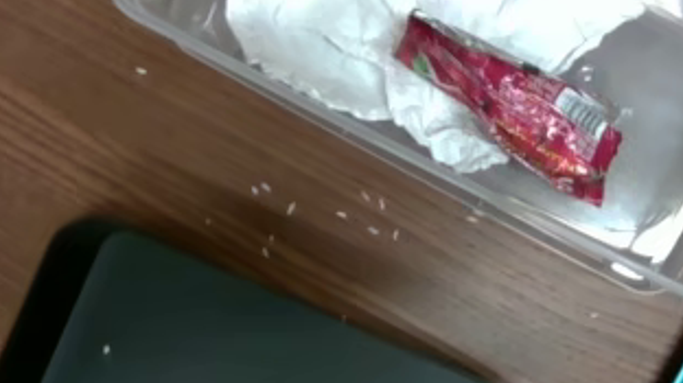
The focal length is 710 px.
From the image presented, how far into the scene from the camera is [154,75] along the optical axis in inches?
16.53

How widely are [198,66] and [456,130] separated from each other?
0.152 metres

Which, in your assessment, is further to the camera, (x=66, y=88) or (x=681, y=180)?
(x=66, y=88)

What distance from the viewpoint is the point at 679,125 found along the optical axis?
0.386m

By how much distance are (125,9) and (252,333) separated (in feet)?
0.612

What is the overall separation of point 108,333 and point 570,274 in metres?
0.262

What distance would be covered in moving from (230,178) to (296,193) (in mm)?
38

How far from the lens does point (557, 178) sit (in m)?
0.375

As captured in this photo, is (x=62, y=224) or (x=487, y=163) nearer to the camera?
(x=487, y=163)

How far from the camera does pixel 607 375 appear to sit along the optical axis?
1.277 feet

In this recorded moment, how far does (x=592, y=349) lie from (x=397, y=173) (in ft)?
0.489

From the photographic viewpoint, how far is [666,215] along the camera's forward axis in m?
0.387

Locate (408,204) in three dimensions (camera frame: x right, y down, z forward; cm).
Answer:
(3.9, 0.7, 40.3)

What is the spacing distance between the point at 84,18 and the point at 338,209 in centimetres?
18.1

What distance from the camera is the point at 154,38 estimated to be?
0.420m

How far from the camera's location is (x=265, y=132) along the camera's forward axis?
0.412m

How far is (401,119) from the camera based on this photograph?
0.386 m

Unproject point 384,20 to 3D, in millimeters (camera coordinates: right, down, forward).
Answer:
(24, -91, 380)

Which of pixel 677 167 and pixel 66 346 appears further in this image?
pixel 66 346

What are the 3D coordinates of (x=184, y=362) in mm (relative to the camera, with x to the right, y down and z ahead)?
(-86, 95, 411)

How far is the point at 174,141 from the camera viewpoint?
0.418 metres
